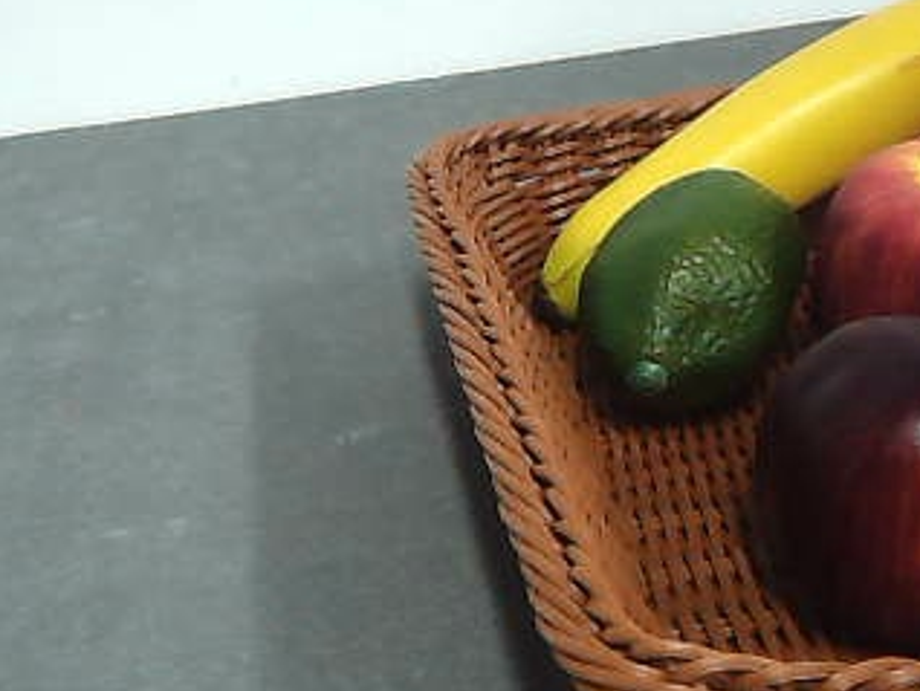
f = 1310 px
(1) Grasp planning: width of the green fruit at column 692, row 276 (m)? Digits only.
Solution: 0.053
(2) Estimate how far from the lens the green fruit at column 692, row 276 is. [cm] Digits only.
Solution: 34.2
